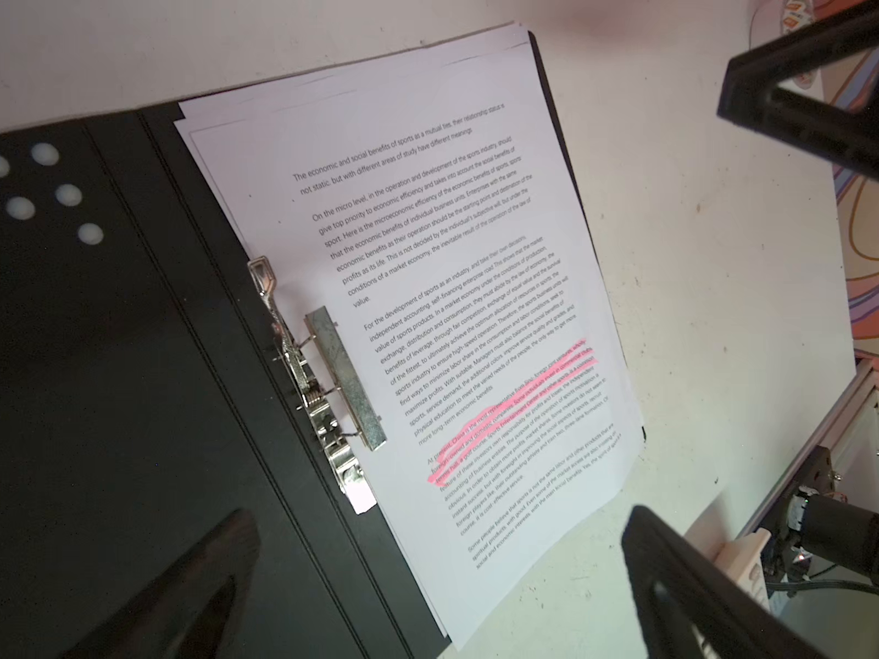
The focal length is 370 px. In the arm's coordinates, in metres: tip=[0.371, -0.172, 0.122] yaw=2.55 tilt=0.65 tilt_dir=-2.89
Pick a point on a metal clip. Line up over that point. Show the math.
Metal clip: at (326, 388)
Spot straight below the gripper: (335, 430)
Offset right in the picture ≈ -0.005 m
Offset up in the picture ≈ 0.022 m
Picture right, in the arm's axes = (cos(yaw), sin(yaw)) = (cos(2.55), sin(2.55)) = (-0.830, 0.558)
Picture up, in the arm's axes = (-sin(yaw), cos(yaw)) = (-0.558, -0.830)
Move = offset right × picture right + offset up × picture up = -0.005 × (-0.830, 0.558) + 0.022 × (-0.558, -0.830) = (-0.008, -0.021) m
Target = tip + move = (0.371, -0.172) + (-0.008, -0.021) = (0.363, -0.193) m
Length of the move = √((-0.008)² + (-0.021)²) = 0.022 m
Already lined up (within 0.02 m)? 0.022 ≥ 0.02, so no
